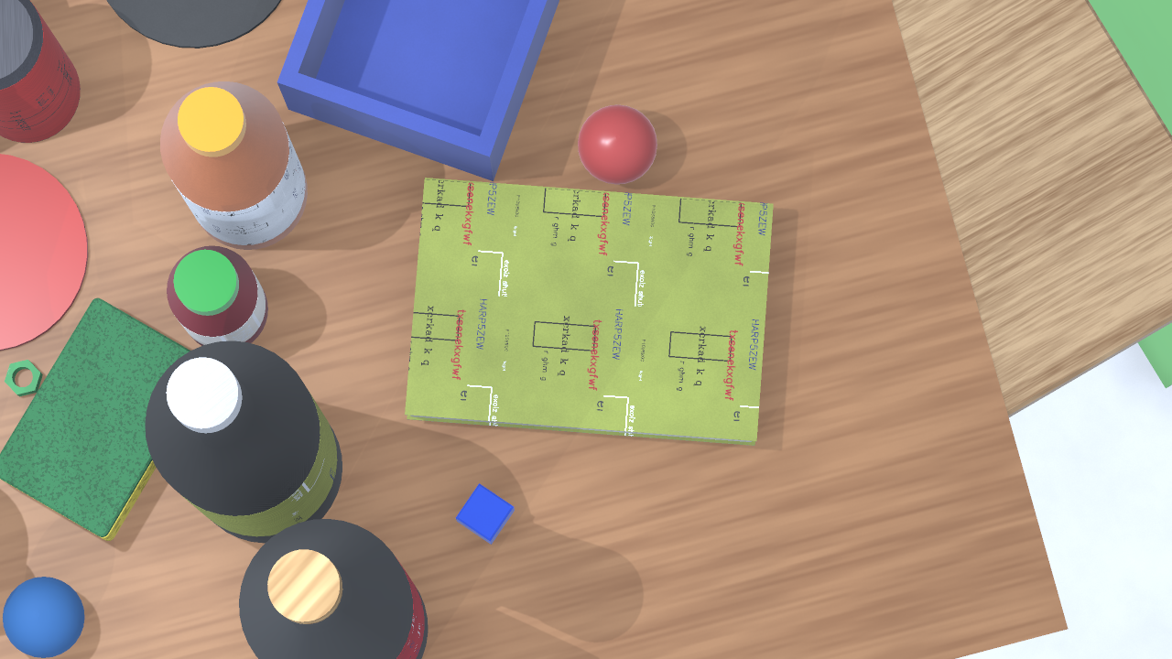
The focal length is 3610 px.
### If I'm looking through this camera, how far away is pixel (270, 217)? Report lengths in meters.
Approximately 1.76 m.

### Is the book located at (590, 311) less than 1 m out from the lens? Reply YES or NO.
NO

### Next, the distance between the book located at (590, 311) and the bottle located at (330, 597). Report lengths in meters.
Somewhere around 0.34 m.

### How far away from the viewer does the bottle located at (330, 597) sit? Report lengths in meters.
The depth is 1.50 m.

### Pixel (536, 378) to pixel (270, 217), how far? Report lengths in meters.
I get 0.15 m.

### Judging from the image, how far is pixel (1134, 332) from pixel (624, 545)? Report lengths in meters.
Approximately 0.28 m.

